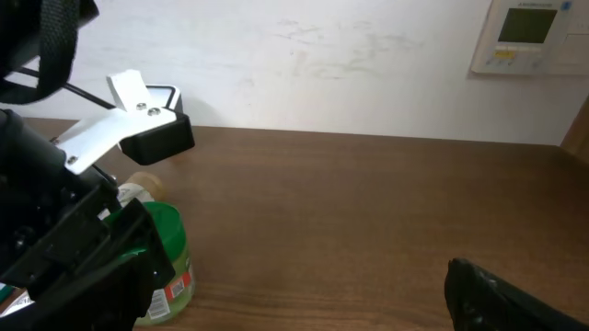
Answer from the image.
**Question:** For the green round lid, what's the left/right correction for the gripper? Tell me briefly.
**Answer:** 11.1 cm to the left, more or less.

**Question:** How far must I push the gripper forward so the fingertips line up with the green round lid? Answer in a sentence.
**Answer:** That'd be 14.2 cm.

